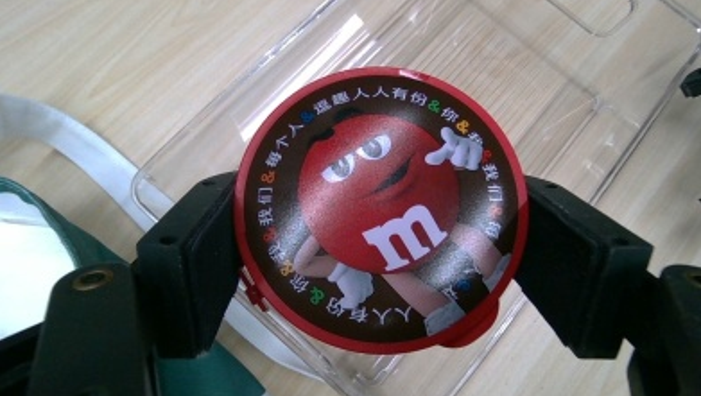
Query: How far would I have to move to get from the tray at x=544, y=45 to the round red tin at x=380, y=206 in a straight line?
Result: 27.4 cm
Query: Of the round red tin at x=380, y=206 and the tray at x=544, y=45, which one is farther from the camera?
Result: the tray
Query: How much distance separates the camera from the spot at pixel x=619, y=156?
Result: 27.1 cm
Query: distance from camera to the spot at pixel x=372, y=378?
Result: 22.7 cm
Query: Of the spot at pixel x=682, y=248 and the spot at pixel x=18, y=190, which is a longer way from the camera?
Result: the spot at pixel x=682, y=248
Query: depth check: the spot at pixel x=416, y=183 beyond the spot at pixel x=61, y=233? (Y/N)
Result: N
